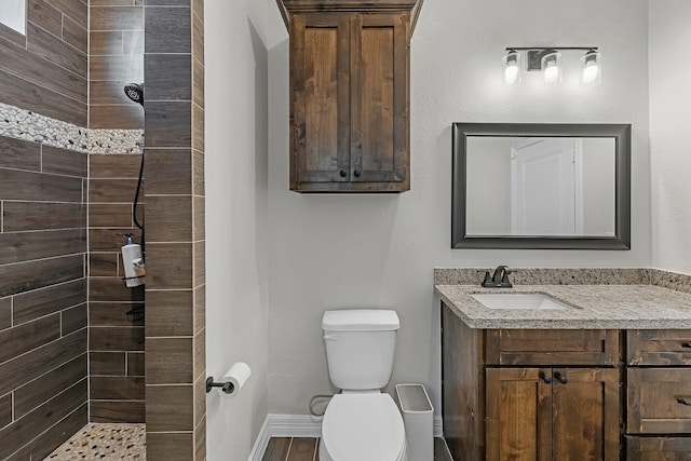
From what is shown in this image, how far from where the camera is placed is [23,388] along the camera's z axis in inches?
75.1

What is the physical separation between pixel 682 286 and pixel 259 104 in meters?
2.40

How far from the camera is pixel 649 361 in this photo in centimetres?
178

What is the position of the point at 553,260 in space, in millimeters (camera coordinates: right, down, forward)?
(1199, 174, 2584)

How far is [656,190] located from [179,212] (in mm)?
2530

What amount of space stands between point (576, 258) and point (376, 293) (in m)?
1.17

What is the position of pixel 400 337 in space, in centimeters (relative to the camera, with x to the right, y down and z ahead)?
(32, 63, 262)

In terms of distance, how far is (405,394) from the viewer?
8.03 ft

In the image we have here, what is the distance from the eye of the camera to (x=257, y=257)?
2.37 metres

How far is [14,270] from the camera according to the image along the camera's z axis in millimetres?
1852

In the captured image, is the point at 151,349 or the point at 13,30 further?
the point at 13,30

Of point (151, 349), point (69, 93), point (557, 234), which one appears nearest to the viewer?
point (151, 349)

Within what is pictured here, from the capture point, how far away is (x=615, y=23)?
2561 mm

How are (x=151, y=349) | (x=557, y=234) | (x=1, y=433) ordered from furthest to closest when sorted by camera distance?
(x=557, y=234)
(x=1, y=433)
(x=151, y=349)

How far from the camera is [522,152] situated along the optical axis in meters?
2.53

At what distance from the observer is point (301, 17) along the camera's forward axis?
2.23m

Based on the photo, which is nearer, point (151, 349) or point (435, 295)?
point (151, 349)

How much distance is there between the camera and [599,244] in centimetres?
255

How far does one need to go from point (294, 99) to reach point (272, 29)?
0.65 meters

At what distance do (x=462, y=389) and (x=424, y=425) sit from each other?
297 mm

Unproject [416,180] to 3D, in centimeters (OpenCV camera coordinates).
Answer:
(41, -29, 259)

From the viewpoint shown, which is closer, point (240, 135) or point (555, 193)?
point (240, 135)

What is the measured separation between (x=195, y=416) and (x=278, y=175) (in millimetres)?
1534
